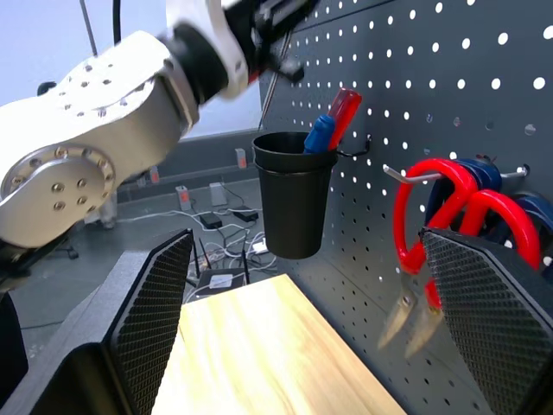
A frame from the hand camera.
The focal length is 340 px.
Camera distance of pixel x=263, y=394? Estimated at 0.388 metres.
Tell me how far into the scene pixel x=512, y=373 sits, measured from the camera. It's roughly 0.066 metres from the lens.
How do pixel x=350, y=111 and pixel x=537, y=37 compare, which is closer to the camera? Pixel x=537, y=37 is closer to the camera.
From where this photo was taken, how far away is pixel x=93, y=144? Maybe 0.168 metres.
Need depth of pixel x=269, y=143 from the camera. It's roughly 0.337 metres from the lens.
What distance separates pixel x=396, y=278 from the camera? Close to 0.317 metres.
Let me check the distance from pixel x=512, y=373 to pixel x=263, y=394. The distance is about 0.375 metres.
